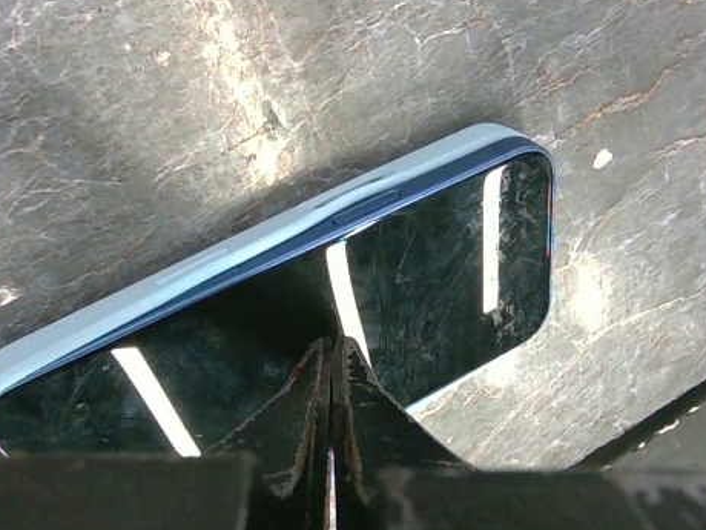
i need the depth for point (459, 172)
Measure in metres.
0.145 m.

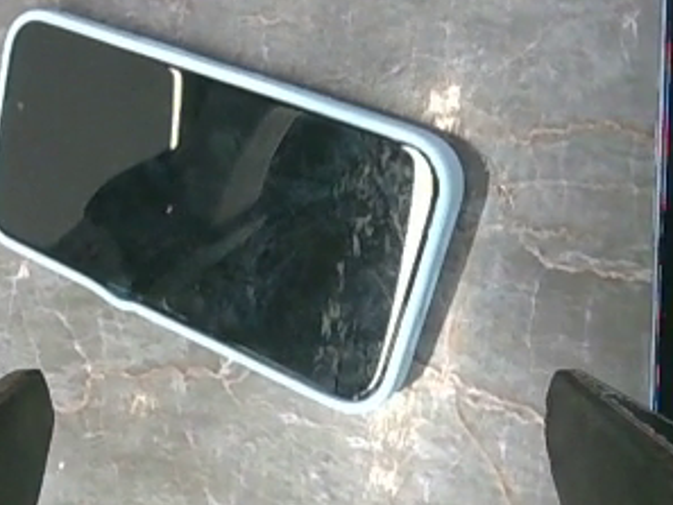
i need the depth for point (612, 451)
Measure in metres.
0.118 m.

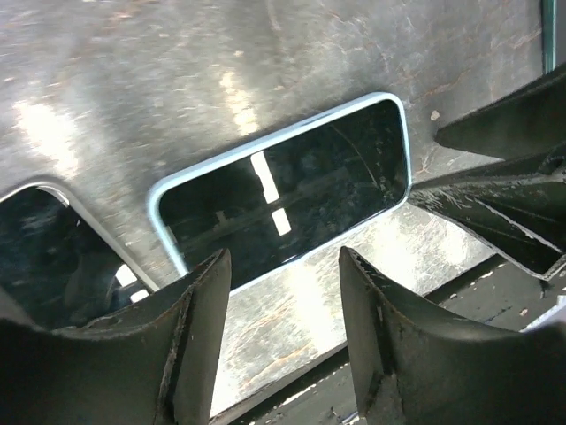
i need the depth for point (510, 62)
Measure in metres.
0.238 m.

